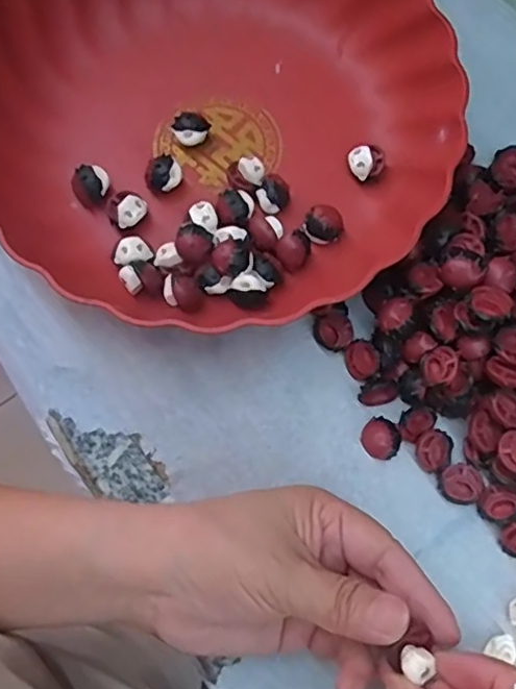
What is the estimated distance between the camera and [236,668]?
0.905ft

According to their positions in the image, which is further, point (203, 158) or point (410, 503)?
point (203, 158)

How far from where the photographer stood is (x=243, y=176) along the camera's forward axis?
13.02 inches

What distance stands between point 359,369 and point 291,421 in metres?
0.043

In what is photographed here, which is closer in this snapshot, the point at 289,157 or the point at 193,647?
the point at 193,647

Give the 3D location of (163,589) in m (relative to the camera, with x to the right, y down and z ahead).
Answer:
(-0.037, 0.097, 0.242)

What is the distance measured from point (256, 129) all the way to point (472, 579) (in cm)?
26.1

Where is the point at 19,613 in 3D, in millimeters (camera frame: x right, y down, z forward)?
(-104, 117, 268)

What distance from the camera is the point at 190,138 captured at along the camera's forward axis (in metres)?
0.339

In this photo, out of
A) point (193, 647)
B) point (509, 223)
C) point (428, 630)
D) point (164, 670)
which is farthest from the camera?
point (164, 670)

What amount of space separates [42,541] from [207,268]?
0.485 ft

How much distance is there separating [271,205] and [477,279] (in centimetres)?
11.4

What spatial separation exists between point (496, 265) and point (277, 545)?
0.519 feet

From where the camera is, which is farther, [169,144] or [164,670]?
[164,670]

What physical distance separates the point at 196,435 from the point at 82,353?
0.072m

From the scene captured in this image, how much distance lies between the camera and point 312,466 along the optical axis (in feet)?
0.983

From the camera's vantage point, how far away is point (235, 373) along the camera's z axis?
31.2 centimetres

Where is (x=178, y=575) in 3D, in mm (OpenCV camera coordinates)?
(-31, 90, 239)

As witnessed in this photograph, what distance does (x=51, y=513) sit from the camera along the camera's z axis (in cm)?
27.0

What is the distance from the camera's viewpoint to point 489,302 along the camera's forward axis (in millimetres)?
272

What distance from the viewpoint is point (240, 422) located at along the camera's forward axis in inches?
11.94

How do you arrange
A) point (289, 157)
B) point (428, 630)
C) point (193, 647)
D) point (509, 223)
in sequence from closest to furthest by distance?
point (428, 630)
point (193, 647)
point (509, 223)
point (289, 157)

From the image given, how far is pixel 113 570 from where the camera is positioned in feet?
0.812
